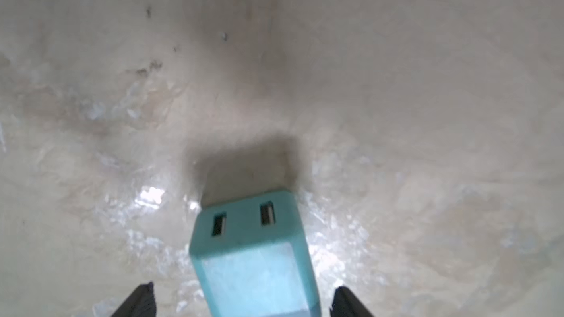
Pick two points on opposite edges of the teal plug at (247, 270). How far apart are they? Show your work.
True size ≈ 3.9 cm
Edges: (199, 282), (309, 256)
Size in the image = √((309 - 199)² + (282 - 256)²) = 113 px
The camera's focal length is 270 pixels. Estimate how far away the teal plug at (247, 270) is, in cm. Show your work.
Depth = focal length × true size / size in the image = 270 × 3.9 / 113 = 9.3 cm
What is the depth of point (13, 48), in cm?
8.5
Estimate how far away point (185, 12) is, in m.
0.081
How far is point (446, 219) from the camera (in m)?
0.112
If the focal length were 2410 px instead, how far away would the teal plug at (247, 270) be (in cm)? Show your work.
Depth = focal length × true size / size in the image = 2410 × 3.9 / 113 = 83.2 cm
